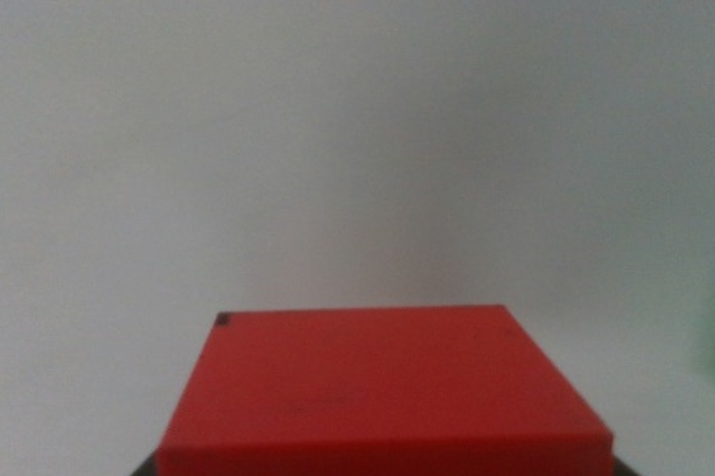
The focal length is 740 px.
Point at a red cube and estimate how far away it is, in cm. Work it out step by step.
Pixel: (381, 442)
Opposite edges: (158, 448), (612, 448)
Size in the image = 612 − 158 = 454 px
True size ≈ 5.3 cm
Depth = focal length × true size ÷ size in the image = 740 × 5.3 ÷ 454 = 8.6 cm
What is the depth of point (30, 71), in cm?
15.9
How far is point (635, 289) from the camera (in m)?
0.182
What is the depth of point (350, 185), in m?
0.171
